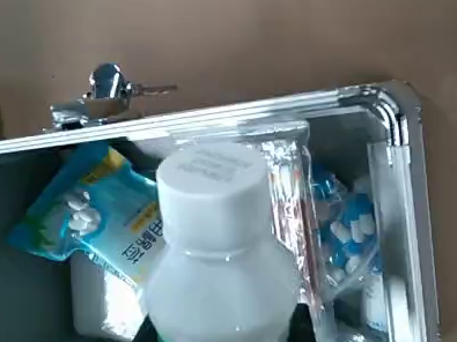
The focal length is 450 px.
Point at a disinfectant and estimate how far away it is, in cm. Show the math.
Position in the image: (223, 284)
Opposite edges: (146, 292), (297, 292)
Apparent size = 297 − 146 = 151 px
True size ≈ 4.0 cm
Depth = focal length × true size ÷ apparent size = 450 × 4.0 ÷ 151 = 11.9 cm
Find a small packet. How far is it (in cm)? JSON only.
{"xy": [97, 209], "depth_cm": 27.4}
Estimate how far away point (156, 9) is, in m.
0.287
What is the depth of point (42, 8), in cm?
32.1
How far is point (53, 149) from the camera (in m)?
0.305
